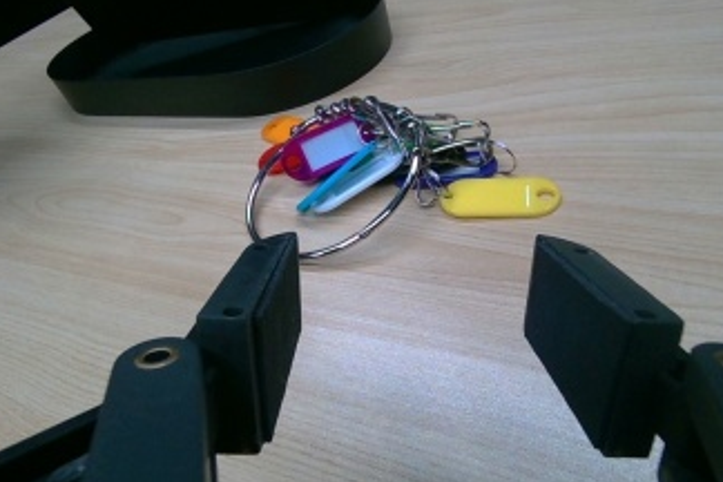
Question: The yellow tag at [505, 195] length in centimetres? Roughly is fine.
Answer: 5

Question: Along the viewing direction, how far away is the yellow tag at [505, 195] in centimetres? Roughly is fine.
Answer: 20

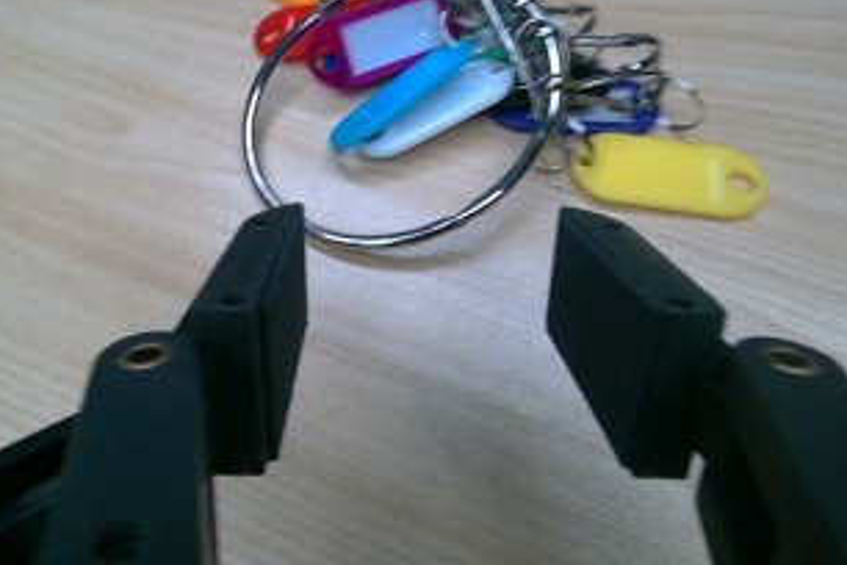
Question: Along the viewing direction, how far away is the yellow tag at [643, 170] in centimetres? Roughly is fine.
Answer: 15

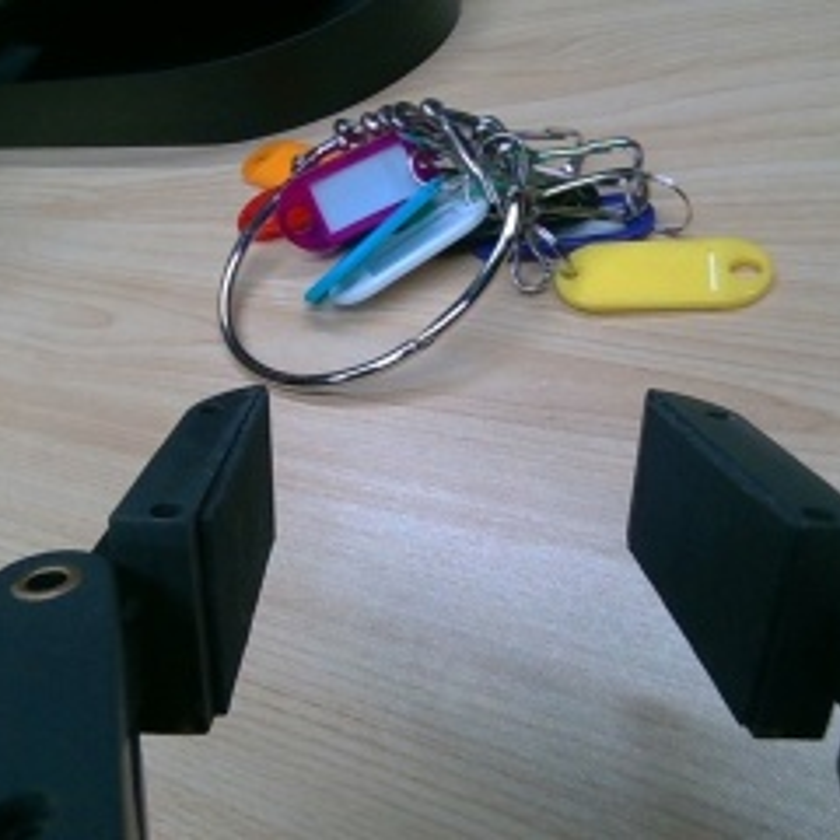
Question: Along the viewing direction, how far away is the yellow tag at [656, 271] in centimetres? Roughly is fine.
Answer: 18

